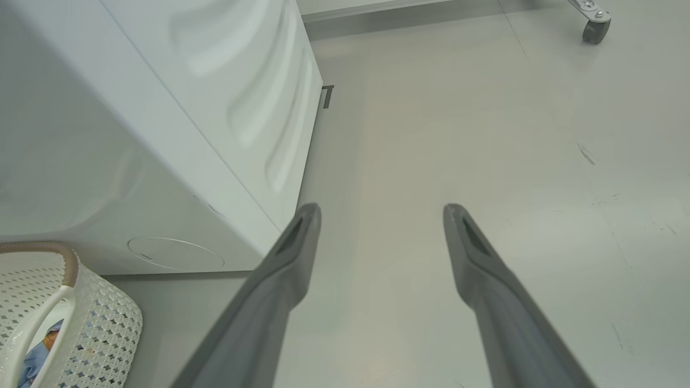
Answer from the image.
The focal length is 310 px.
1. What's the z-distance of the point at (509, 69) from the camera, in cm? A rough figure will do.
The camera sees the point at (509, 69) at a depth of 67 cm.
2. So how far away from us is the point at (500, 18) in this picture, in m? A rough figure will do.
The range from the camera to the point at (500, 18) is 0.84 m.
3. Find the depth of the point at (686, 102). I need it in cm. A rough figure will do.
The depth of the point at (686, 102) is 49 cm.
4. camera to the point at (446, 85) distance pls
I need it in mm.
The distance between the lens and the point at (446, 85) is 685 mm.
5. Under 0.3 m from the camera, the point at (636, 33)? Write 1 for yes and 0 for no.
0
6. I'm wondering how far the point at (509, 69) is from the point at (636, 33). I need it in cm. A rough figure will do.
The 3D distance between the point at (636, 33) and the point at (509, 69) comes to 31 cm.
